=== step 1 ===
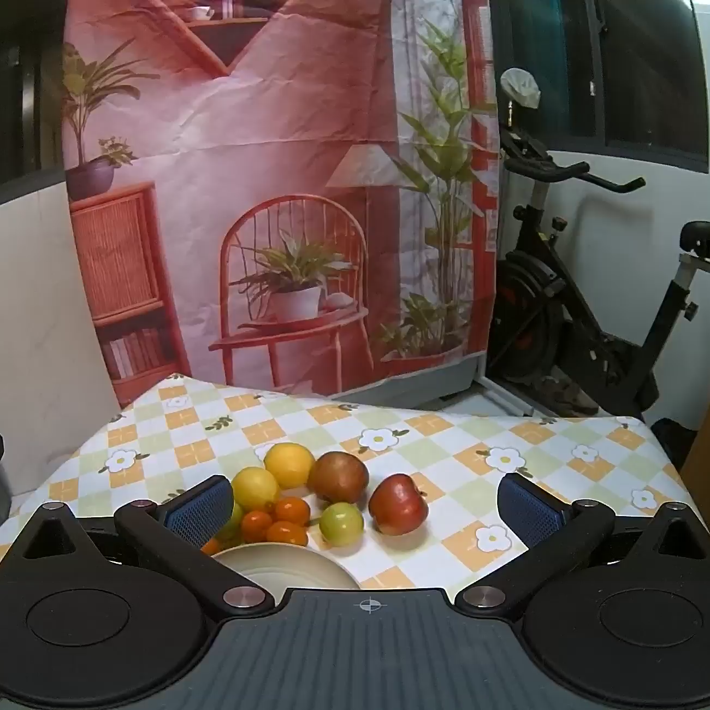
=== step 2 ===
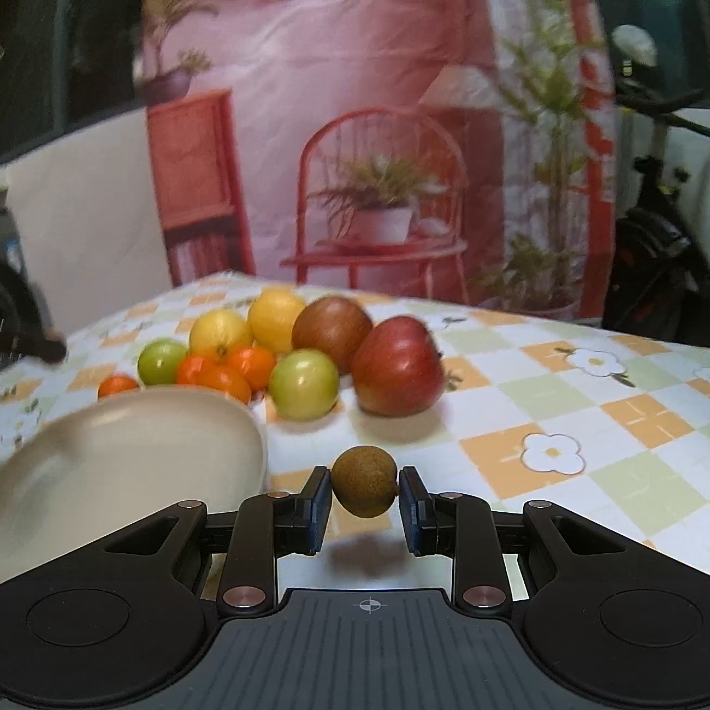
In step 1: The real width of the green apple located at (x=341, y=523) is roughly 47 mm.
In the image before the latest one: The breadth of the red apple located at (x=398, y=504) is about 57 mm.
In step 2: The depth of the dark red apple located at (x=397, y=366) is 234 mm.
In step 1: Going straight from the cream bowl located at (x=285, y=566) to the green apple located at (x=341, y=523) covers 73 mm.
